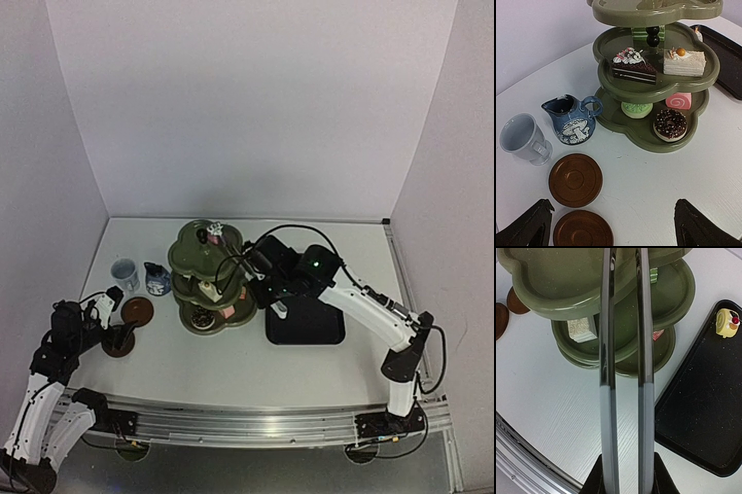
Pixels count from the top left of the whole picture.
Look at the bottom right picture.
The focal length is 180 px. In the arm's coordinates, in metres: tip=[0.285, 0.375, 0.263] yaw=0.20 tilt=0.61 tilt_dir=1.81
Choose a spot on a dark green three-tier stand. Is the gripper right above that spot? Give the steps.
Dark green three-tier stand: pixel (549, 278)
Where the gripper would land: (633, 414)
Error right in the image ≈ -0.066 m
Error up in the image ≈ 0.133 m
Image right, in the arm's axes = (cos(yaw), sin(yaw)) = (cos(0.20), sin(0.20)) = (0.980, 0.199)
Image up, in the arm's axes = (-sin(yaw), cos(yaw)) = (-0.199, 0.980)
Move = error right · image right + error up · image up = -0.066 · (0.980, 0.199) + 0.133 · (-0.199, 0.980) = (-0.091, 0.117) m
New position = tip + move = (0.285, 0.375) + (-0.091, 0.117) = (0.194, 0.492) m
Distance to move = √((-0.091)² + 0.117²) = 0.148 m
Lined up (within 0.02 m)? 0.148 ≥ 0.02, so no
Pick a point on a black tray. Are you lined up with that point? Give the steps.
Black tray: pixel (714, 400)
Where the gripper would land: (633, 414)
Error right in the image ≈ 0.169 m
Error up in the image ≈ 0.021 m
Image right, in the arm's axes = (cos(yaw), sin(yaw)) = (cos(0.20), sin(0.20)) = (0.980, 0.199)
Image up, in the arm's axes = (-sin(yaw), cos(yaw)) = (-0.199, 0.980)
Move = error right · image right + error up · image up = 0.169 · (0.980, 0.199) + 0.021 · (-0.199, 0.980) = (0.161, 0.054) m
New position = tip + move = (0.285, 0.375) + (0.161, 0.054) = (0.446, 0.429) m
Distance to move = √(0.161² + 0.054²) = 0.170 m
Lined up (within 0.02 m)? 0.170 ≥ 0.02, so no
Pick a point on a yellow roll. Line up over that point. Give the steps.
Yellow roll: pixel (726, 323)
Where the gripper would land: (633, 414)
Error right in the image ≈ 0.190 m
Error up in the image ≈ 0.172 m
Image right, in the arm's axes = (cos(yaw), sin(yaw)) = (cos(0.20), sin(0.20)) = (0.980, 0.199)
Image up, in the arm's axes = (-sin(yaw), cos(yaw)) = (-0.199, 0.980)
Move = error right · image right + error up · image up = 0.190 · (0.980, 0.199) + 0.172 · (-0.199, 0.980) = (0.152, 0.206) m
New position = tip + move = (0.285, 0.375) + (0.152, 0.206) = (0.437, 0.581) m
Distance to move = √(0.152² + 0.206²) = 0.256 m
Already lined up (within 0.02 m)? 0.256 ≥ 0.02, so no
